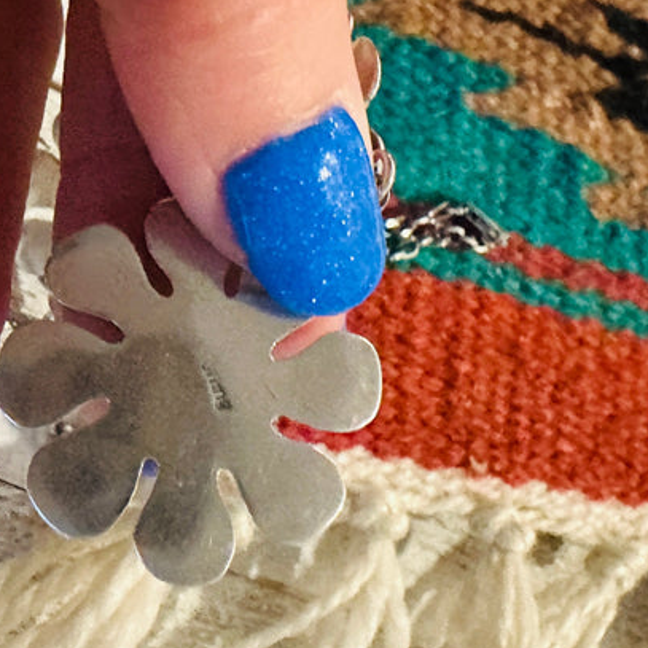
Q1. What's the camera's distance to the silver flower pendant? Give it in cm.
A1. 16.8 centimetres

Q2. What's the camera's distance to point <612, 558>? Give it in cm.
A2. 23.1 centimetres

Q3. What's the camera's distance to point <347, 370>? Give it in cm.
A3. 16.8 centimetres

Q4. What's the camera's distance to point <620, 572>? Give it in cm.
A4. 22.8 centimetres

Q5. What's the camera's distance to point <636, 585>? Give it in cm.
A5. 23.4 centimetres

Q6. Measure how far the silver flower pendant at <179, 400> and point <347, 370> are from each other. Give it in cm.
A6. 1.8 centimetres

